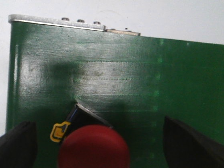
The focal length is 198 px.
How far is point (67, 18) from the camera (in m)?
0.232
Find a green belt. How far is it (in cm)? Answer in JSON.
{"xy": [111, 72], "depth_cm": 17.6}
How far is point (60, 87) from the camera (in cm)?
17.0
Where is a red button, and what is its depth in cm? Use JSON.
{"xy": [94, 157], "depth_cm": 12.4}
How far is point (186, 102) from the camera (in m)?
0.189
